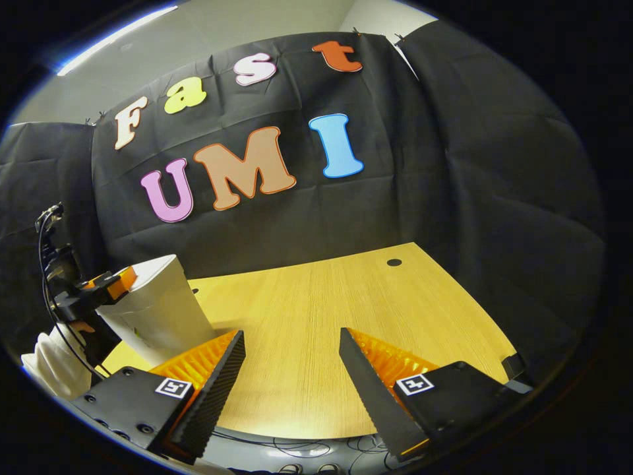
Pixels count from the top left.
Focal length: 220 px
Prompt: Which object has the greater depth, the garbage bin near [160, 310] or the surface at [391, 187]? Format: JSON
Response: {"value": "surface at [391, 187]"}

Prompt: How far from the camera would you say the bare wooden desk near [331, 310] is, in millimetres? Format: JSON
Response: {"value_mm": 552}

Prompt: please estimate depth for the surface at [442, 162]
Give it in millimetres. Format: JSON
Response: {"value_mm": 787}

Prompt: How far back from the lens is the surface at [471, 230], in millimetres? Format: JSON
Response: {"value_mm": 777}

